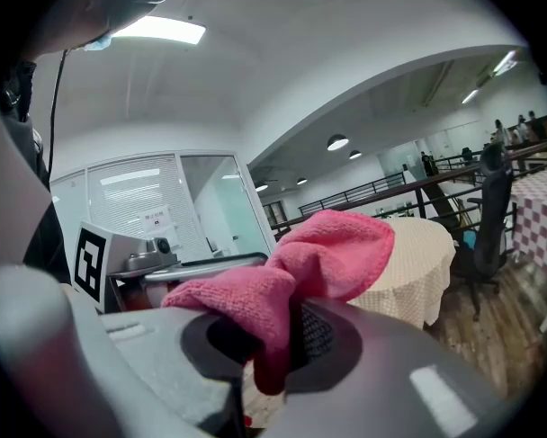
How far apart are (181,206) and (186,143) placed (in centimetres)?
103.1

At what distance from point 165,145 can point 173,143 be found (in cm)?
12.6

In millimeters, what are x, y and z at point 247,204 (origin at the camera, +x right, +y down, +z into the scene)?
(-462, -260, 2424)

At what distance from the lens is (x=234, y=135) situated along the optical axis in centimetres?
243.6

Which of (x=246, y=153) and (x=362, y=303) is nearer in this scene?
(x=362, y=303)

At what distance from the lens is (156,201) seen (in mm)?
1336

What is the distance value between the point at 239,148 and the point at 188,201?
147.8cm

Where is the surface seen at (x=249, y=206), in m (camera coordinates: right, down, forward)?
(-0.427, -0.226, 2.411)

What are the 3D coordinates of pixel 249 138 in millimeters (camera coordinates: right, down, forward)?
(-457, -1545, 2366)

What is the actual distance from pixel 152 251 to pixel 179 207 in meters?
1.763

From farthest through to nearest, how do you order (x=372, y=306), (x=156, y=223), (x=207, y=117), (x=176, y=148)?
1. (x=207, y=117)
2. (x=176, y=148)
3. (x=156, y=223)
4. (x=372, y=306)

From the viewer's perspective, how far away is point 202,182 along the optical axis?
1.941 metres

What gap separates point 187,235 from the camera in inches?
60.11

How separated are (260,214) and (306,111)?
1.780 m

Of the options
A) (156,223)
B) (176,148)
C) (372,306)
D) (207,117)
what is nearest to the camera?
(372,306)

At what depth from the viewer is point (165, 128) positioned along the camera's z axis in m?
1.520

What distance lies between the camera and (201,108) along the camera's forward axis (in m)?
1.994

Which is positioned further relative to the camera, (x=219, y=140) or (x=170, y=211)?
(x=219, y=140)

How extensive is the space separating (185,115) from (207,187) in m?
1.369

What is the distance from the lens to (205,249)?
5.402ft

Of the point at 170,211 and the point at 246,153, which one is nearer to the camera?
the point at 170,211

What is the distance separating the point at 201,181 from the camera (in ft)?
6.335

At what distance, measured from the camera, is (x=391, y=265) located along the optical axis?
0.556 metres
